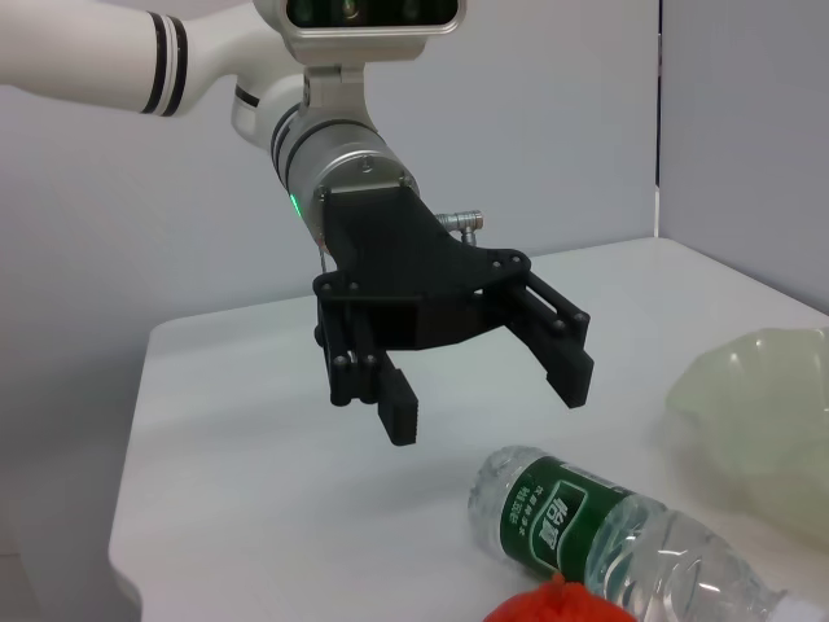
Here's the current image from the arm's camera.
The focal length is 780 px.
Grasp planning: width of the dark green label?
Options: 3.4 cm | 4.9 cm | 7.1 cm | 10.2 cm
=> 4.9 cm
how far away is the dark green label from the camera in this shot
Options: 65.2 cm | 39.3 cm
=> 39.3 cm
